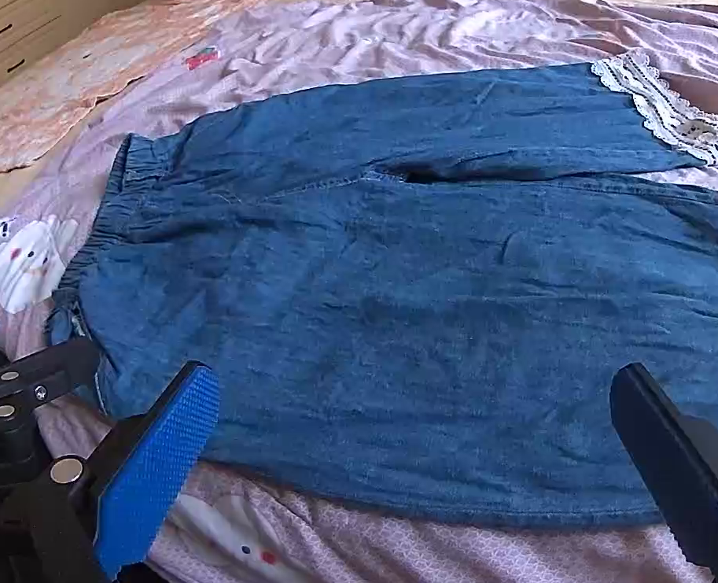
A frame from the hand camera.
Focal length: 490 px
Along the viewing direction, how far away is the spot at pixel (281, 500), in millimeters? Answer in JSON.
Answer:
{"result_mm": 221}
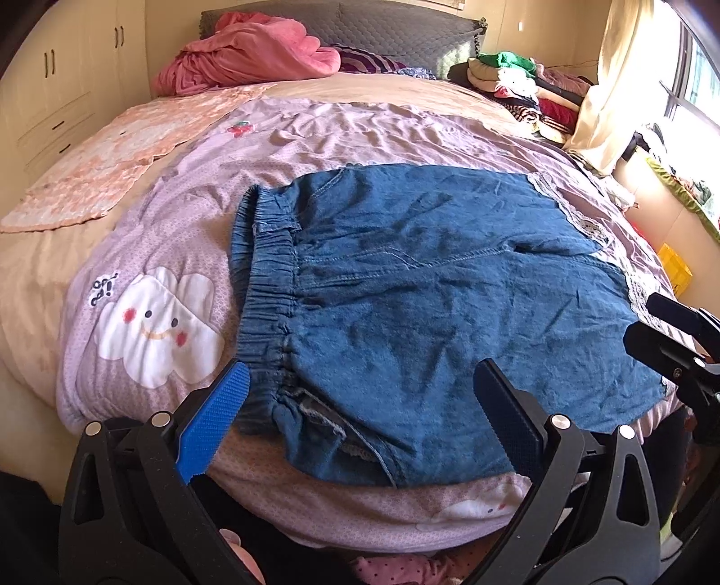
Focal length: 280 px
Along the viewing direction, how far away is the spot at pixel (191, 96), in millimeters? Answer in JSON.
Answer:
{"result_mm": 856}
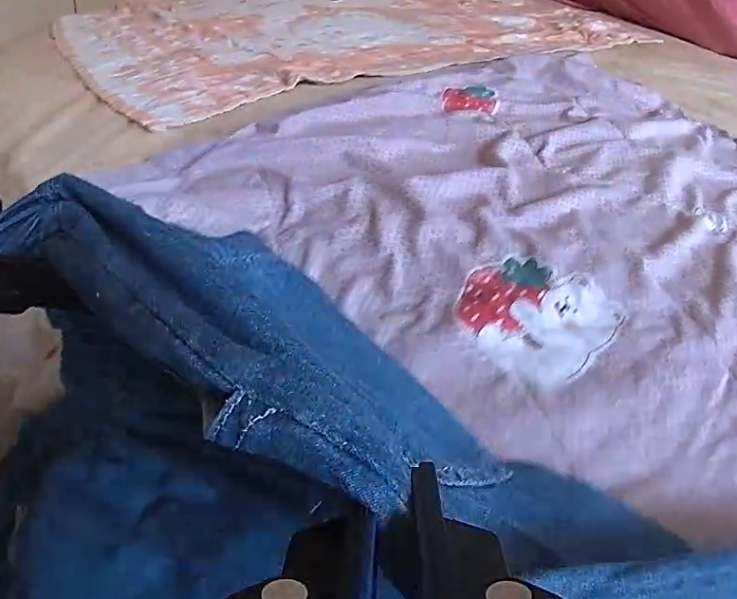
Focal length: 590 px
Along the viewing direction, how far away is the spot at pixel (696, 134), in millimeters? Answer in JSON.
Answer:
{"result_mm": 539}
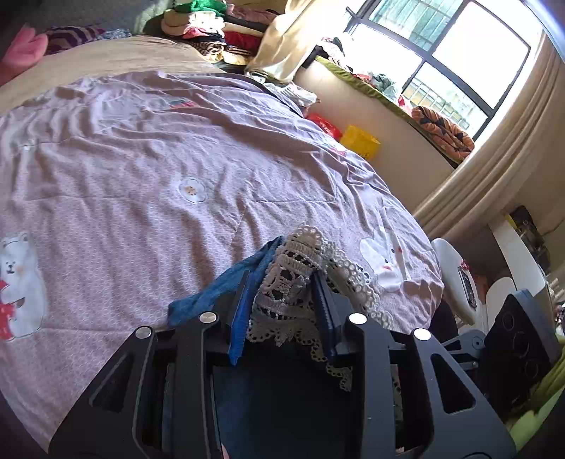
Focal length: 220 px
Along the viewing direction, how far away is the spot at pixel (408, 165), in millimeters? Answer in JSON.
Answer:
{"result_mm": 1348}
